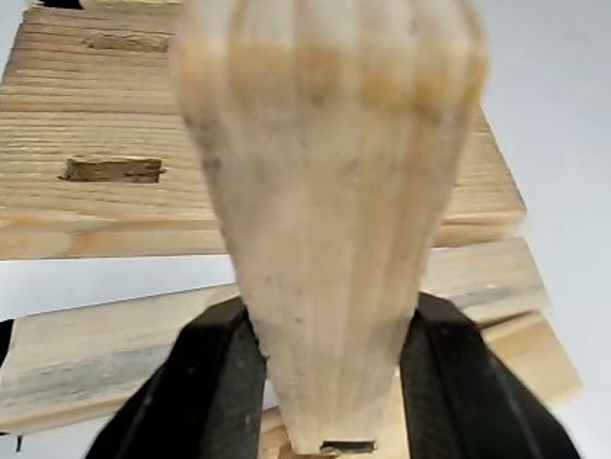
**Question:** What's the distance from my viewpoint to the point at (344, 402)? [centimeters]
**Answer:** The camera is 10.1 centimeters from the point at (344, 402).

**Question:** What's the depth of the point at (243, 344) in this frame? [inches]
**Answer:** It's roughly 3.1 inches from the lens.

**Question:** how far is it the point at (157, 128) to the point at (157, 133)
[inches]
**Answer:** About 0.1 inches apart.

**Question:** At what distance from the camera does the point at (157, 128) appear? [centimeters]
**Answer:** About 19.7 centimeters from the camera.

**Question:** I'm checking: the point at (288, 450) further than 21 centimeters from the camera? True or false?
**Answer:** False

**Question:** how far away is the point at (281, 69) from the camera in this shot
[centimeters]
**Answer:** It's roughly 5.1 centimeters from the lens.

